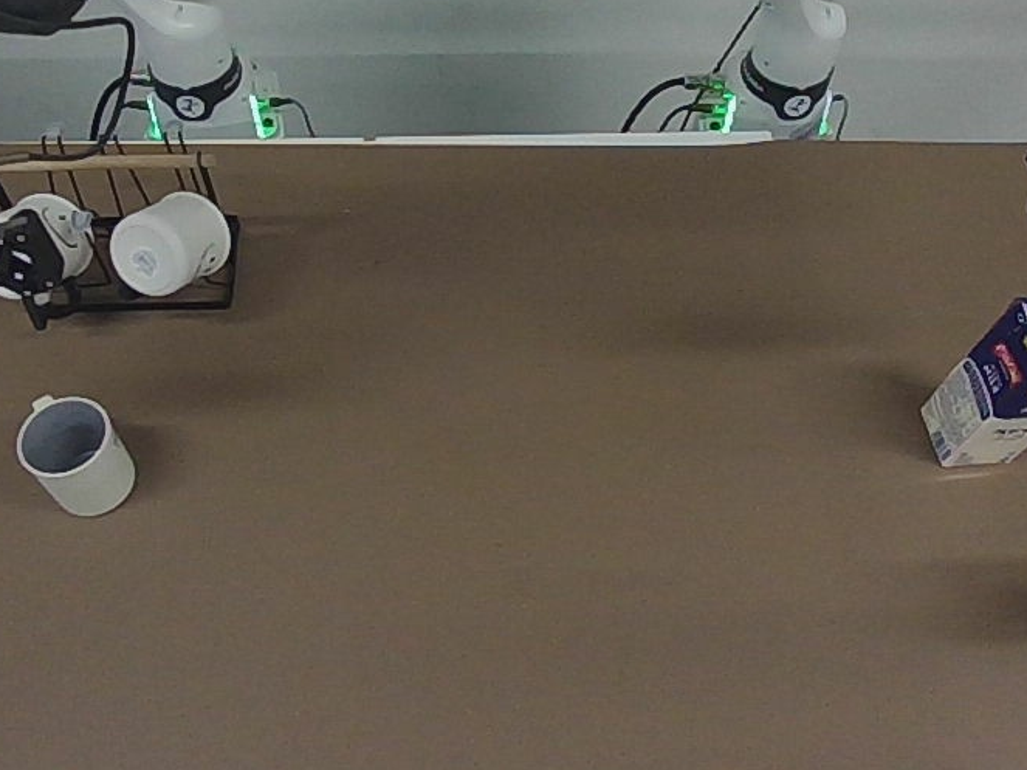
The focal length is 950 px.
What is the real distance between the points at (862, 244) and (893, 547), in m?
0.389
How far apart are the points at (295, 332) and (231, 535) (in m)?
0.246
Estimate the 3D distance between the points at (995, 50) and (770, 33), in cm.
96.6
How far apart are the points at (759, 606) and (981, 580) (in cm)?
21.8
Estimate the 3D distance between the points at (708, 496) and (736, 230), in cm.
36.8
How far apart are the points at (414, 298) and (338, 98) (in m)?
1.003
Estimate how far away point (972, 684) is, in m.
0.852
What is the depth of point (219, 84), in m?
1.268
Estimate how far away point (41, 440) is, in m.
0.906
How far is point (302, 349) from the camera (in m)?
1.049
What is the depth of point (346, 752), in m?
0.809
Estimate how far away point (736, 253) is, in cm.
114.4
